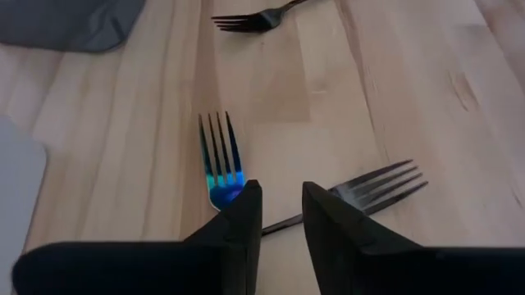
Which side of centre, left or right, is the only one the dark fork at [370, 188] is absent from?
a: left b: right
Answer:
a
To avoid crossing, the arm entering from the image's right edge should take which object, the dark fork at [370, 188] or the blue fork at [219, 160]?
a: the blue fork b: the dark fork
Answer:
b
